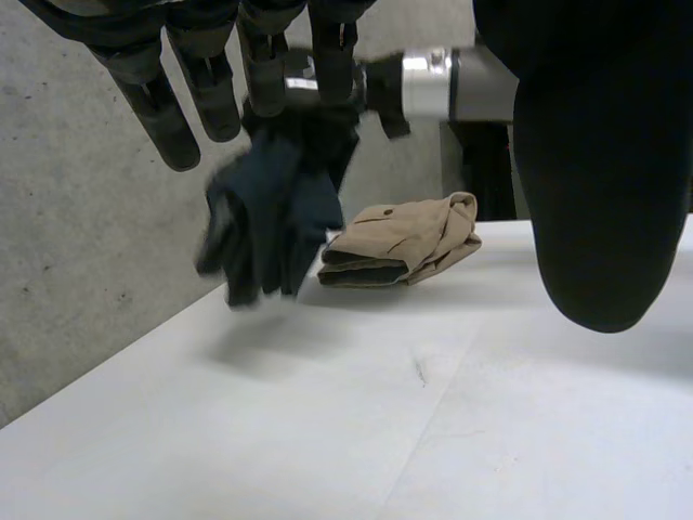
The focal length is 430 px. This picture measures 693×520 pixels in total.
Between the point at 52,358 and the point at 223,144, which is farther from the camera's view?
the point at 223,144

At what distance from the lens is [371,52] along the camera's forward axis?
124.9cm

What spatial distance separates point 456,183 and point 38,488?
5.722ft

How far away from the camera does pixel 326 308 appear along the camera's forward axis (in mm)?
622

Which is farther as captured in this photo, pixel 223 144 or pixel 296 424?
pixel 223 144

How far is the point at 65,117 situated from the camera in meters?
0.624

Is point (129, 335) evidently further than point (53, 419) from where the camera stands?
Yes

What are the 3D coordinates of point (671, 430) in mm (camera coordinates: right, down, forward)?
(233, 120, 303)

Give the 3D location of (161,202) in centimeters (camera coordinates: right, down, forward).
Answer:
(-32.9, -10.9, 75.0)

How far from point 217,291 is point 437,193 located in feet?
3.709

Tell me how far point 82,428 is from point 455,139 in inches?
67.80

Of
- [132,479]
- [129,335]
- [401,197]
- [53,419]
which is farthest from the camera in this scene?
[401,197]

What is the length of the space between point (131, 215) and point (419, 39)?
1.210m

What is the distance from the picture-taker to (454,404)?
0.382 m

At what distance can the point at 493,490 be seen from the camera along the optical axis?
11.69 inches

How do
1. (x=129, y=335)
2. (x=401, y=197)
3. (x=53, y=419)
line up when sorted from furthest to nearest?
(x=401, y=197)
(x=129, y=335)
(x=53, y=419)

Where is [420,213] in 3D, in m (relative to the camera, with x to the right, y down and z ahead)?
(0.115, -0.078, 0.668)

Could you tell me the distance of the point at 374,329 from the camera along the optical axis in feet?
1.752

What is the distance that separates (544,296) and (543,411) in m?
0.190

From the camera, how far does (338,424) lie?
1.304 feet

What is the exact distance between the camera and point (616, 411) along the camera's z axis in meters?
0.329

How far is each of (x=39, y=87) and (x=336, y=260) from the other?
1.608 ft

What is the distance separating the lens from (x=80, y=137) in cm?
64.0
